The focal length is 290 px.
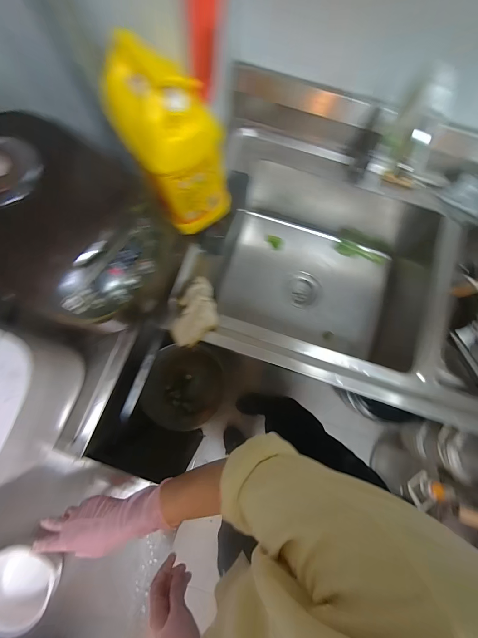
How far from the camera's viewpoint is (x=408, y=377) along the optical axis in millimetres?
625

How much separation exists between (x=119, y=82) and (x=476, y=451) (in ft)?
4.228

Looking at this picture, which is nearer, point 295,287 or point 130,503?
point 130,503

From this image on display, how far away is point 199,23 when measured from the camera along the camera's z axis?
44.7cm

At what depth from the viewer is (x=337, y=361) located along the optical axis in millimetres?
637

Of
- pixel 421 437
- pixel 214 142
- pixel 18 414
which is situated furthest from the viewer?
pixel 421 437

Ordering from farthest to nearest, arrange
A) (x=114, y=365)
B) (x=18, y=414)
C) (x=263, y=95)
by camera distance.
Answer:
(x=263, y=95), (x=114, y=365), (x=18, y=414)

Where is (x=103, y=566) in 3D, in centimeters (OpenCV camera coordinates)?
(-28.4, 51.9, 61.3)

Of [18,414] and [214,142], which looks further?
[214,142]

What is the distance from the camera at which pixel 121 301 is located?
44.5cm

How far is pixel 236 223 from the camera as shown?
934 millimetres

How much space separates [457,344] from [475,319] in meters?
0.090

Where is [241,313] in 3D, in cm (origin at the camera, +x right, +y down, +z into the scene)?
(0.7, -1.6, 87.7)

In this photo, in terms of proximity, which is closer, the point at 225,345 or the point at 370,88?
the point at 225,345

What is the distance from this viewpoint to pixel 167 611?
1.346 feet

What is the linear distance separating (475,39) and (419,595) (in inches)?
46.47

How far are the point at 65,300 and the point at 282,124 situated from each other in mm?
857

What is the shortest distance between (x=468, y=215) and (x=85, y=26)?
2.743 feet

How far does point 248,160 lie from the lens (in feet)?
2.597

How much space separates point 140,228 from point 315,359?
0.444 metres

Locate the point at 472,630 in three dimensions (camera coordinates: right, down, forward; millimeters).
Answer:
(89, 118, 111)

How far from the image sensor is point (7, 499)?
1.997 ft

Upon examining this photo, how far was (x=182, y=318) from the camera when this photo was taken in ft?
1.966
